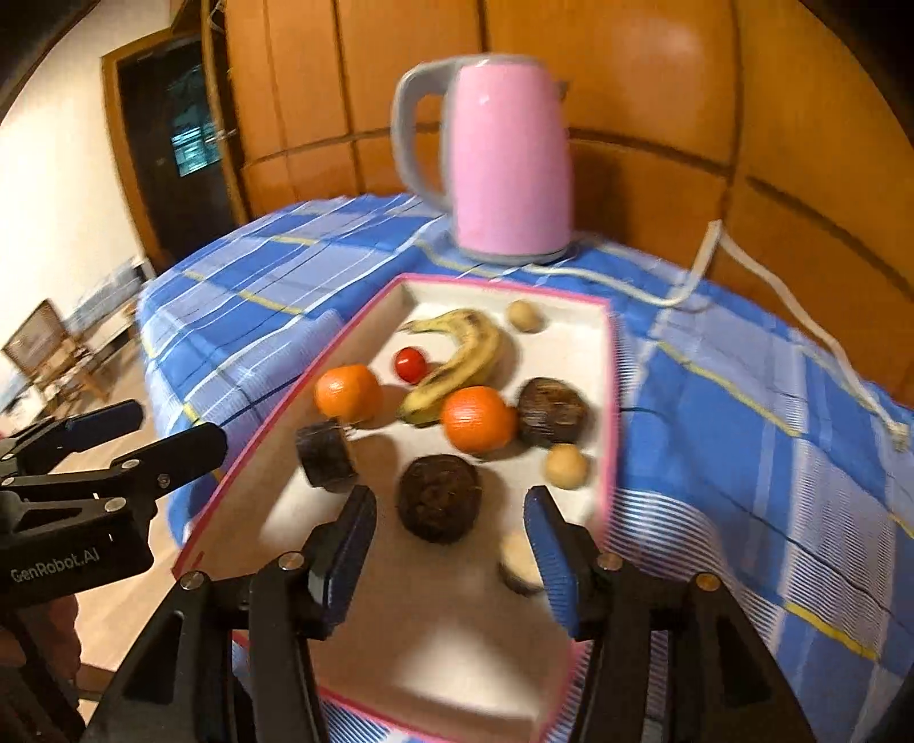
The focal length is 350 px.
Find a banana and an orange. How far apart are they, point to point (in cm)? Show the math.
Banana: pixel (477, 336), depth ≈ 23.4 cm
Orange: pixel (477, 422), depth ≈ 17.8 cm
Offset across the image ≈ 5.4 cm
Depth offset = 23.4 − 17.8 = 5.6 cm
Distance = √(offset across the image² + depth offset²) = √(5.4² + 5.6²) = 7.8 cm
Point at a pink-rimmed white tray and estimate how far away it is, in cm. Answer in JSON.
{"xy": [436, 654], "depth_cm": 12.5}
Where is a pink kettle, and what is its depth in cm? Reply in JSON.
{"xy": [506, 161], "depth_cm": 28.8}
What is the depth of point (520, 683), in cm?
11.2
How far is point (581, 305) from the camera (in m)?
0.264
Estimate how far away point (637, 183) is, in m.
0.361
